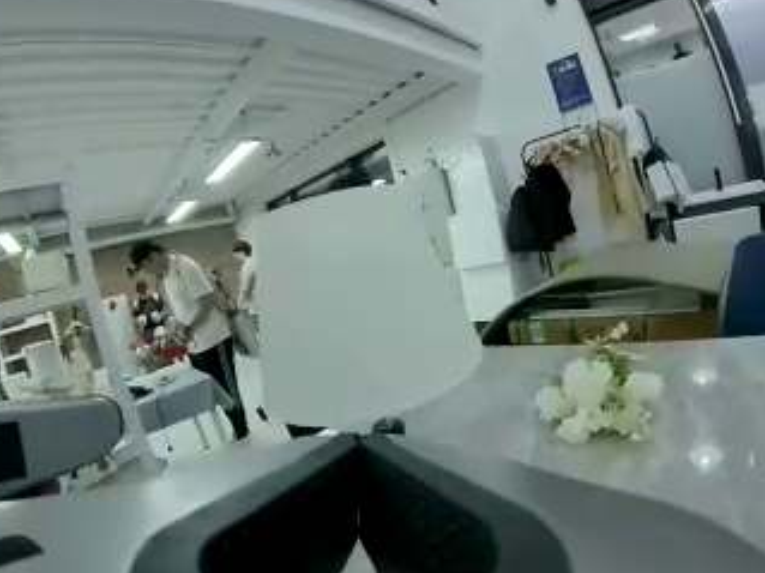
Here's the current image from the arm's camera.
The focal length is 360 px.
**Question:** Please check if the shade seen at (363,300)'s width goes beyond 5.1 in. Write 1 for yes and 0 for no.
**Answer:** 1

